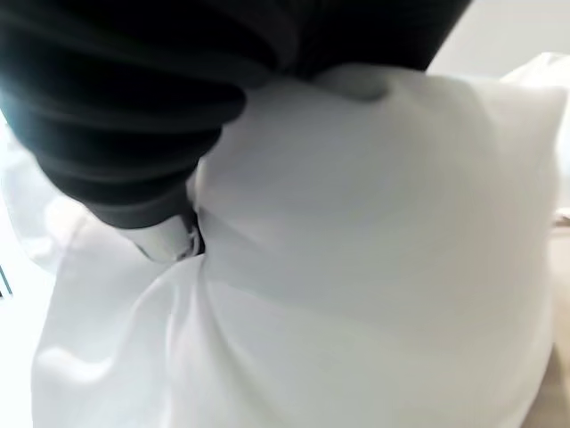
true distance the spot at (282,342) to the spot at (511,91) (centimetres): 12.4
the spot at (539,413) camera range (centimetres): 16.8
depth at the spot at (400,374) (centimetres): 10.0
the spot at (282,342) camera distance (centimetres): 9.8
